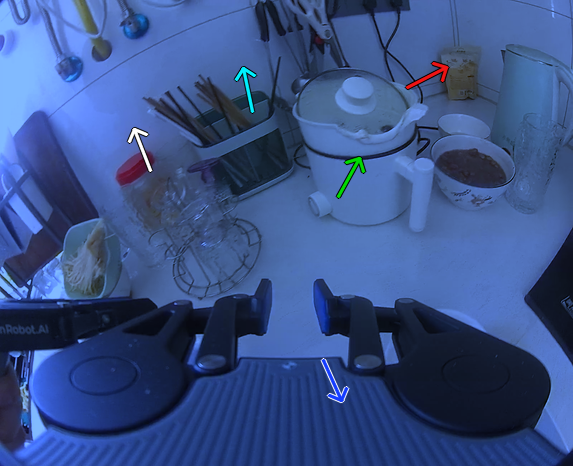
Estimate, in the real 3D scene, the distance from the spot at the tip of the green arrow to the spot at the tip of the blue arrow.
0.301 meters.
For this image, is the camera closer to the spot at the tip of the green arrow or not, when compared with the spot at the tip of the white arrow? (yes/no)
Yes.
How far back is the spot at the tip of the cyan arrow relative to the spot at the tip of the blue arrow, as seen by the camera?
0.431 meters.
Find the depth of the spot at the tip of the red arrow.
0.583 meters.
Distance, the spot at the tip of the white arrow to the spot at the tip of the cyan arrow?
0.258 meters.
